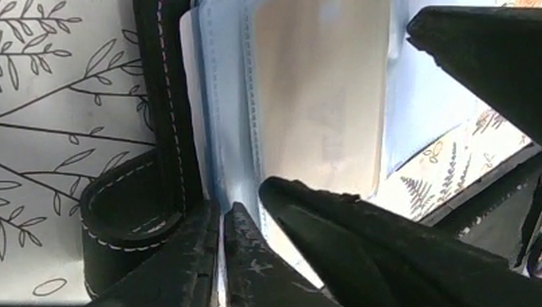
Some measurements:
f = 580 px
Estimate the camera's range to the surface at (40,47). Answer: 4.0 inches
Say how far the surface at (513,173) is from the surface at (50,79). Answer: 13.0 inches
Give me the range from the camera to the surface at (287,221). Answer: 5.4 inches
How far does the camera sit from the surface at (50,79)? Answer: 4.2 inches
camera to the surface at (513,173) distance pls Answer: 14.7 inches
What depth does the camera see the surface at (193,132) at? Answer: 5.1 inches
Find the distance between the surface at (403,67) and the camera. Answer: 7.5 inches
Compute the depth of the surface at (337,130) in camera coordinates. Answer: 6.8 inches
